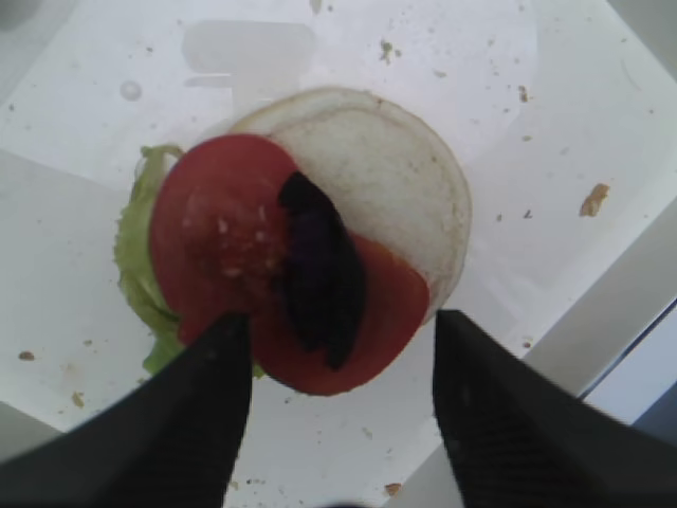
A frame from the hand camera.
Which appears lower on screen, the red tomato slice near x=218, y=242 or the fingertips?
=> the fingertips
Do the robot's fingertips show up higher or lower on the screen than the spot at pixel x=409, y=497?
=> higher
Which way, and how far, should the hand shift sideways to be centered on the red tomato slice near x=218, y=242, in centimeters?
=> left by 3.4 centimeters
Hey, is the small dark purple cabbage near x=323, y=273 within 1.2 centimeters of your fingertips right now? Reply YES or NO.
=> NO
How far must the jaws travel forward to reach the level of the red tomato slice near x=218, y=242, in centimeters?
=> around 3.0 centimeters
